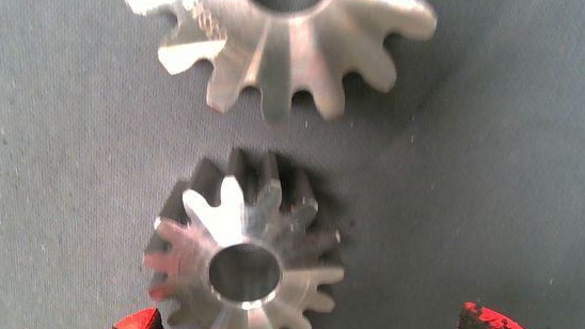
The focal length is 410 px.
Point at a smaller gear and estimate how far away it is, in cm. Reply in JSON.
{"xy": [217, 234], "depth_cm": 7.9}
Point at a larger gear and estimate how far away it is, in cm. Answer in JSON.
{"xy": [283, 55], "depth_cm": 6.2}
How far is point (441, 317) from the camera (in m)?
0.116
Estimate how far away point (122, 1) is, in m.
0.085
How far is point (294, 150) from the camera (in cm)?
9.8
